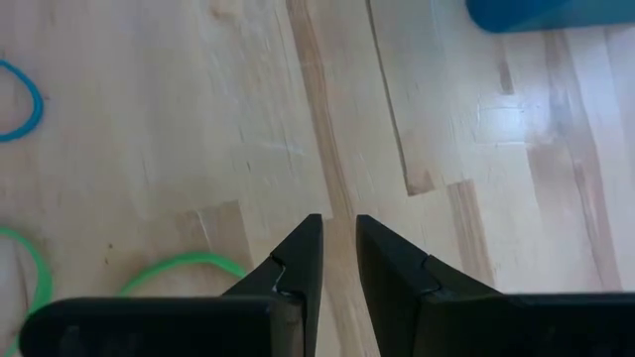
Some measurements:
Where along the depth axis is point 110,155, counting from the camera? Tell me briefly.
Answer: Depth: 13.7 cm.
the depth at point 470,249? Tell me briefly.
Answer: Estimated at 18.4 cm.
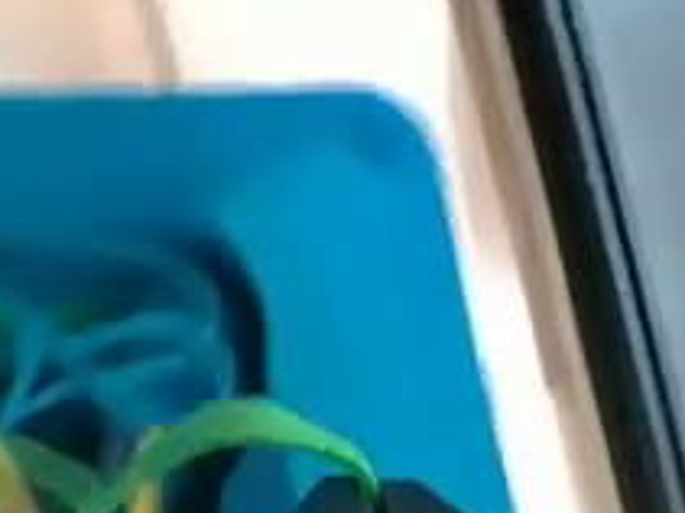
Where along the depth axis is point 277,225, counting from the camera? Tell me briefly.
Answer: Depth: 26.1 cm.
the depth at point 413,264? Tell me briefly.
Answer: Estimated at 24.2 cm.
